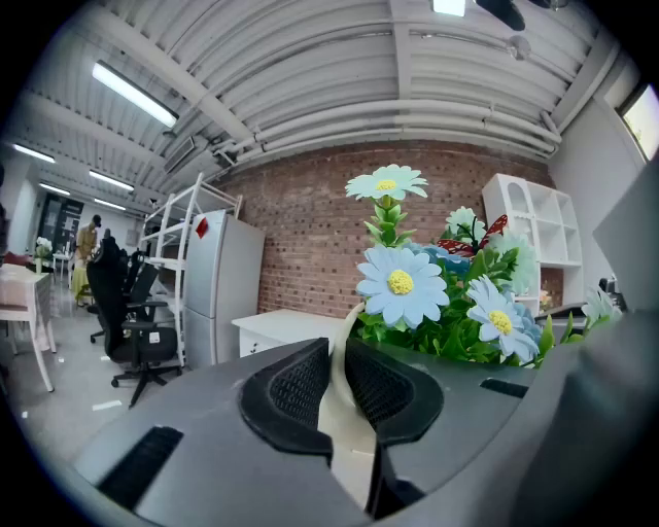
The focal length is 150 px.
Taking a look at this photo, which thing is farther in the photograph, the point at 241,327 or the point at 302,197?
the point at 302,197

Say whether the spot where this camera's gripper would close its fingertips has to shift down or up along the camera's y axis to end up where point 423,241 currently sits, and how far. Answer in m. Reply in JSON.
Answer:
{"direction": "up", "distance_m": 0.231}

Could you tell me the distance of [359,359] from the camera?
0.089 m

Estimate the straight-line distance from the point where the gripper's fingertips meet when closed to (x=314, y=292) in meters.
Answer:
1.305

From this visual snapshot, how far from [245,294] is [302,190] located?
1.184 metres

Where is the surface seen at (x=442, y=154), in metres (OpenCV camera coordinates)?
(1.047, -1.044, 1.135)

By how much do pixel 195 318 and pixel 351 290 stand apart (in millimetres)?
1385

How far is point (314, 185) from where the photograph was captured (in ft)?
4.910

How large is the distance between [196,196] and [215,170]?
1.094 metres

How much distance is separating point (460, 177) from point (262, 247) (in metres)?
2.031

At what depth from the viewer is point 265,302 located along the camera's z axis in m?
1.538

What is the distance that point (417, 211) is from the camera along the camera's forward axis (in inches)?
46.55

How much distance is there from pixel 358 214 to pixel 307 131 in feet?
3.368

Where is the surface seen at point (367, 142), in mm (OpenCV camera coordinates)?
(356, -1267, 1375)

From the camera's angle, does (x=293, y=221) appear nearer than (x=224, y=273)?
No

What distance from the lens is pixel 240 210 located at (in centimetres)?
180.2

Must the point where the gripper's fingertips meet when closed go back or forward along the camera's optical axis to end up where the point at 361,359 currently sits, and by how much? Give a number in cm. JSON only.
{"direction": "back", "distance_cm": 2.4}

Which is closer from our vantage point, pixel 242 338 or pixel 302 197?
pixel 242 338

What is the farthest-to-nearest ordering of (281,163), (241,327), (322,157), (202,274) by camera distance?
(281,163)
(322,157)
(202,274)
(241,327)

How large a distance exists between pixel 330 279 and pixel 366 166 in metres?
1.139

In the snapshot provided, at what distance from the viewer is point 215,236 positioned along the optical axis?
1.035 meters

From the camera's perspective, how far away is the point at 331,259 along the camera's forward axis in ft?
4.490

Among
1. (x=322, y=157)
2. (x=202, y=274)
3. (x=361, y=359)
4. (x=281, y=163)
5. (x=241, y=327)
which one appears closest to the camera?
(x=361, y=359)

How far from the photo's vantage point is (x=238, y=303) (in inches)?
48.94

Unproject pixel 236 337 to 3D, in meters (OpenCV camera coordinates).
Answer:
(-0.878, 0.672, 1.210)

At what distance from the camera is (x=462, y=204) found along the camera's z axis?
1.062m

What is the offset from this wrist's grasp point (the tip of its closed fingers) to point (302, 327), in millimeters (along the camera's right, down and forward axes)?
(-209, 370, 858)
